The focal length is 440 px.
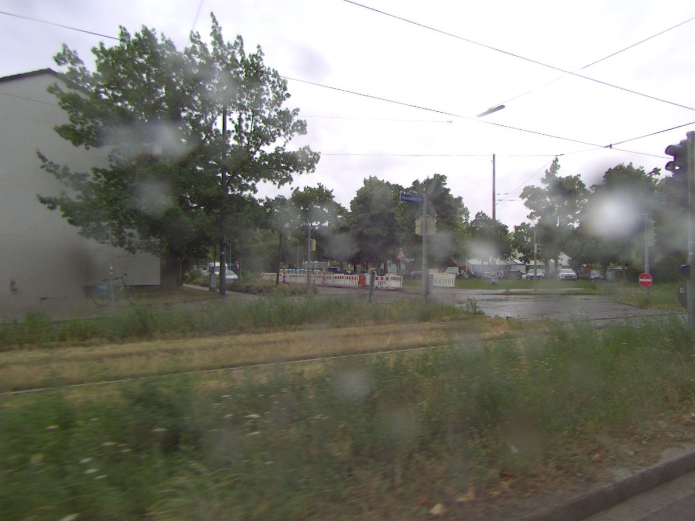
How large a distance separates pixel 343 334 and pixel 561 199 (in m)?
30.8

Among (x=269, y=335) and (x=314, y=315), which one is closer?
(x=269, y=335)

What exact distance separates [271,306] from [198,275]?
3822 centimetres

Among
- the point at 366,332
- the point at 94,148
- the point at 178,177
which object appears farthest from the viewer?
the point at 94,148

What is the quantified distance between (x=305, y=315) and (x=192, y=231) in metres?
11.0

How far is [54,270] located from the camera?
20065 mm

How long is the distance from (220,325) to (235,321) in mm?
421

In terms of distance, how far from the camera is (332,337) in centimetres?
848

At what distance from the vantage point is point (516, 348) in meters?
7.80

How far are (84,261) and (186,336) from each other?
2034 cm

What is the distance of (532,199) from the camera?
35387mm

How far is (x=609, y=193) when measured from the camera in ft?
119

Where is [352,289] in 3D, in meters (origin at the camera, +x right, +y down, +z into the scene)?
(0.17, 0.88, 14.10)

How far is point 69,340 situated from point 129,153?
51.6 feet

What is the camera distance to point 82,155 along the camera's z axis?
25534 mm

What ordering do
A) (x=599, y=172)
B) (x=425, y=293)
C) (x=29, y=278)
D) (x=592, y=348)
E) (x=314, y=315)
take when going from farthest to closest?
(x=599, y=172) > (x=29, y=278) > (x=425, y=293) > (x=314, y=315) > (x=592, y=348)

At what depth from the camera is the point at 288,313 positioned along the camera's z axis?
11.4 metres

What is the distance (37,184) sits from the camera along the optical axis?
2452 cm

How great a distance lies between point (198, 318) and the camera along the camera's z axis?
10220 millimetres

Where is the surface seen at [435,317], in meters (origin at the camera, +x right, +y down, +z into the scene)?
(2.53, 1.57, 12.56)

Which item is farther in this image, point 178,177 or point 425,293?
point 178,177

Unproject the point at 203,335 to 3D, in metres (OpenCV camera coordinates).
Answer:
(-2.98, 1.49, 9.23)

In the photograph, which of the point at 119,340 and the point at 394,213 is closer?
the point at 119,340
